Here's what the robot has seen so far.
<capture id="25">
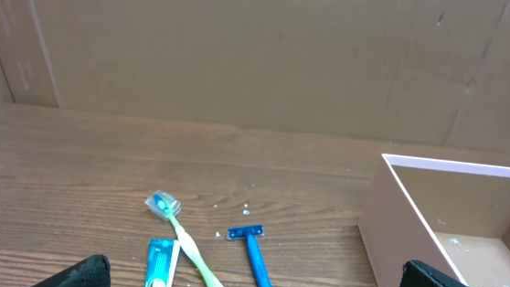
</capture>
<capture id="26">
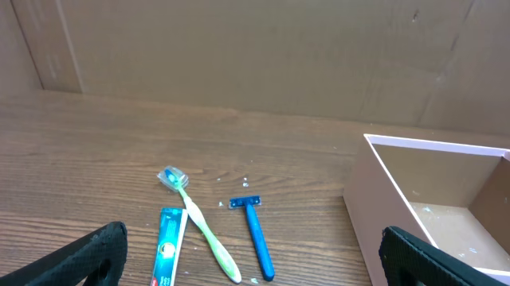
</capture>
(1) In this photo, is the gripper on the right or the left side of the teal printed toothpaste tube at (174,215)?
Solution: right
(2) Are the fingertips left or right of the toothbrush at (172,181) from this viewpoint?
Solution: right
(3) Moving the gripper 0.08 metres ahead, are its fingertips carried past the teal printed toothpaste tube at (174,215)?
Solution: Nope
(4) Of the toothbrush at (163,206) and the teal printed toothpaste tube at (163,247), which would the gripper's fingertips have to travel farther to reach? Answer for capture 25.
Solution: toothbrush
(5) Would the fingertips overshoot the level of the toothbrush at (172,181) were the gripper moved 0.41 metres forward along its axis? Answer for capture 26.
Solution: Yep
